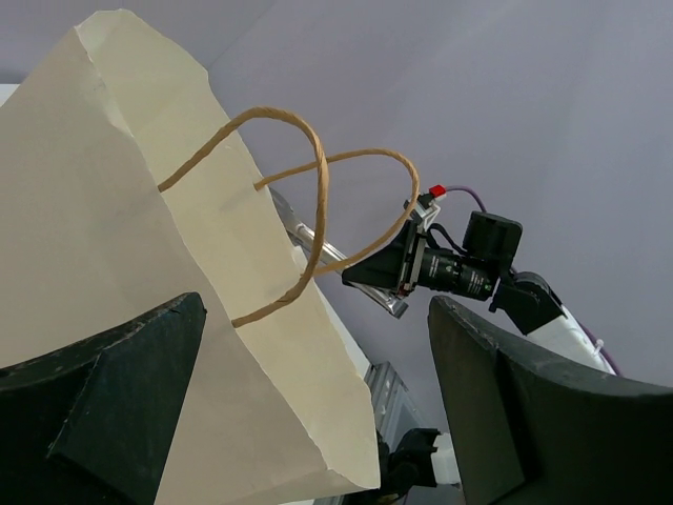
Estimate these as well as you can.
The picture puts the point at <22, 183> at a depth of 0.223 m.
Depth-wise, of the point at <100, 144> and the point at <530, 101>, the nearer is the point at <100, 144>.
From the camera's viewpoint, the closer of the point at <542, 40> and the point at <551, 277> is the point at <542, 40>.
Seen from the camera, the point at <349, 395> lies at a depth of 0.280 m.
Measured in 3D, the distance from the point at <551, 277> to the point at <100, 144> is 0.789 m.
